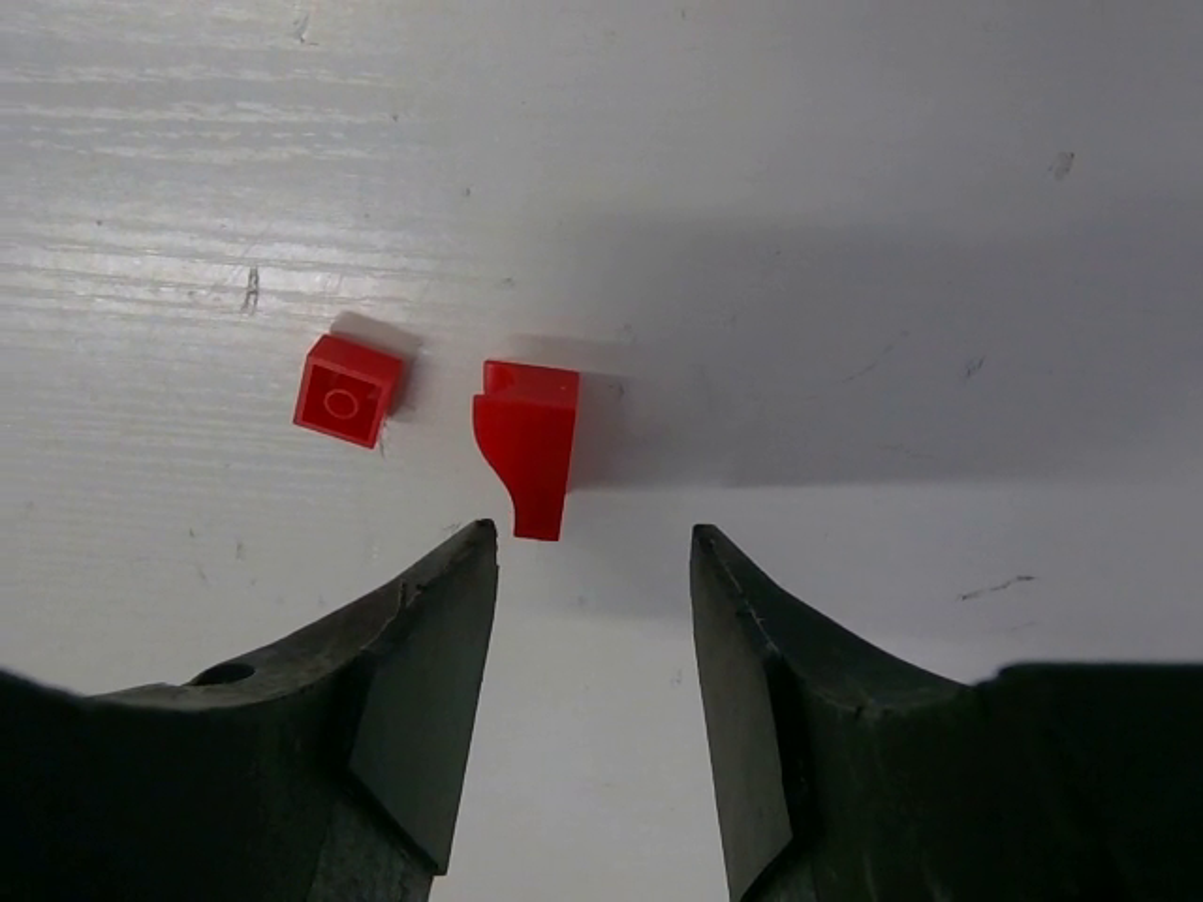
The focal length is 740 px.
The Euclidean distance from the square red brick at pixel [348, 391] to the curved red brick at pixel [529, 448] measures 4 centimeters.
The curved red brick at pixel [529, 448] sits 14 centimeters from the camera.
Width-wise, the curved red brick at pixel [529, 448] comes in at 2 centimeters.
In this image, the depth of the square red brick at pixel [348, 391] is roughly 14 centimeters.
